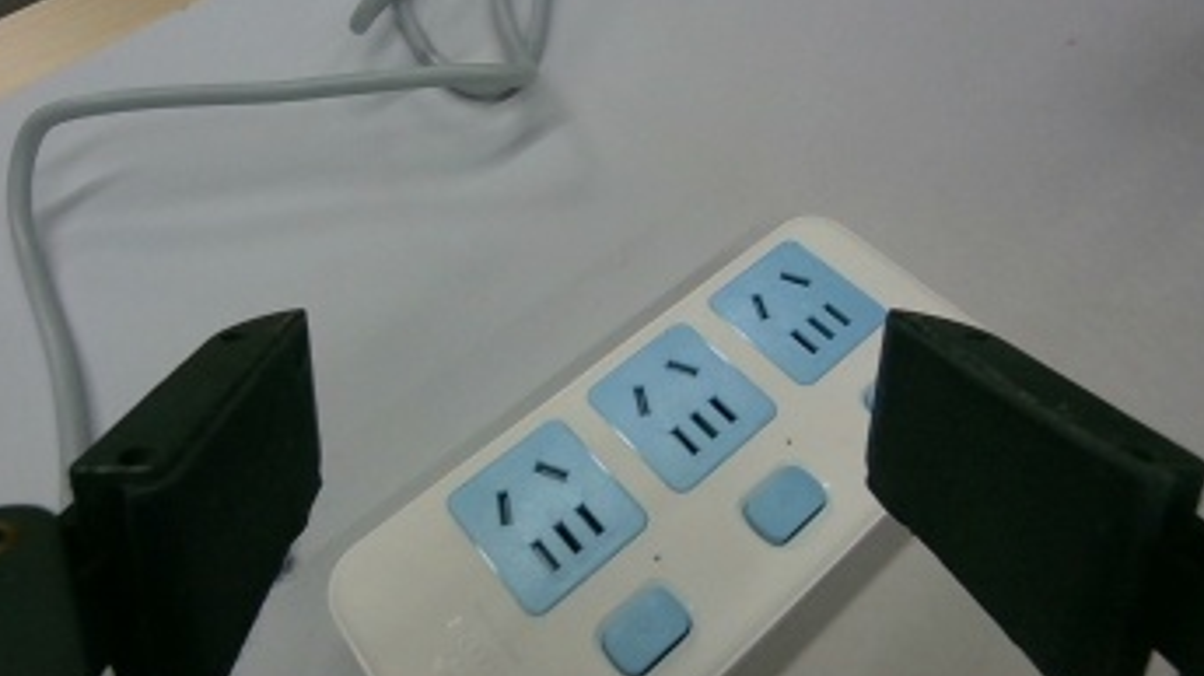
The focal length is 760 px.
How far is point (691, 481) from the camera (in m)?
0.17
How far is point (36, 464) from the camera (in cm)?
21.9
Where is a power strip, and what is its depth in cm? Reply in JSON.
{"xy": [565, 590], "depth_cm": 16.3}
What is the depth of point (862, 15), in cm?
31.8
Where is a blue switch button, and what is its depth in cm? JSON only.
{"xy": [645, 625], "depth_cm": 15.8}
